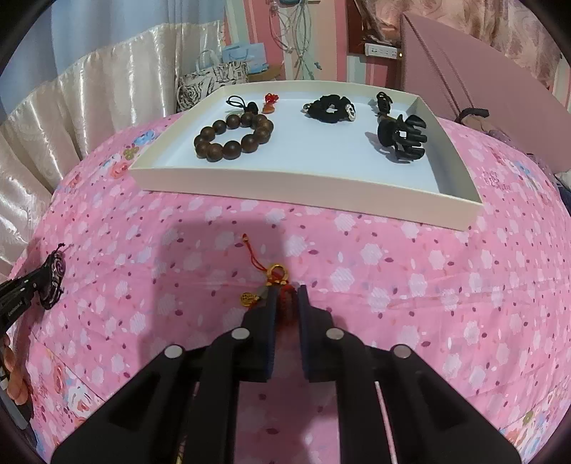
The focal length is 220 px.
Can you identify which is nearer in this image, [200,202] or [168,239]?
[168,239]

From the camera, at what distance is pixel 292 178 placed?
149 millimetres

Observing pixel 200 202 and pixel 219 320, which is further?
pixel 200 202

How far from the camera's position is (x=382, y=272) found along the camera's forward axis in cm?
13.1

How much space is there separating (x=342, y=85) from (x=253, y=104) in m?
0.138

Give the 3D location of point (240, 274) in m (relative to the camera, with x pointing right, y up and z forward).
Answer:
(-0.029, -0.026, 0.139)

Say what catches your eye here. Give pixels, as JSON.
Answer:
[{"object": "red tasselled charm", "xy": [276, 280]}]

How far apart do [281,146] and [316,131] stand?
0.051 meters

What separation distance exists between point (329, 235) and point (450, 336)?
0.362 feet

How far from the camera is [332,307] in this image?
0.122 meters

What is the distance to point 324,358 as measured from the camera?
65 millimetres

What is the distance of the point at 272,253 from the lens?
0.484 feet

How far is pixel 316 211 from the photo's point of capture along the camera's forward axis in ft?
0.543

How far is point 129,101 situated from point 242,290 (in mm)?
621

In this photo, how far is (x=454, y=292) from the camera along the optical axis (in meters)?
0.114

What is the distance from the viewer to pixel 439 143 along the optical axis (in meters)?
0.187

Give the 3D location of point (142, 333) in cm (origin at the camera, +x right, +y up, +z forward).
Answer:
(-9.9, -6.8, 11.6)

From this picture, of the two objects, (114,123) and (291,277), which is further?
(114,123)
